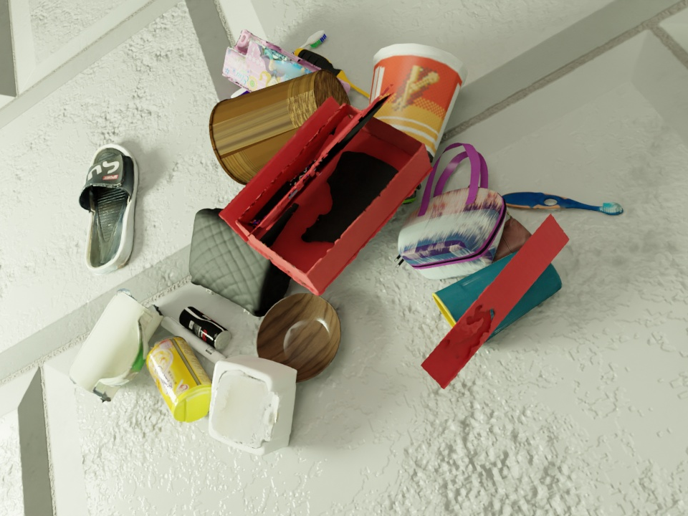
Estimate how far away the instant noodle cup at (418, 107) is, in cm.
86.9
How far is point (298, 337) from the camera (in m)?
0.84
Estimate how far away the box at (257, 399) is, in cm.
80.0
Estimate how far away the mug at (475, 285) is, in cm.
73.5
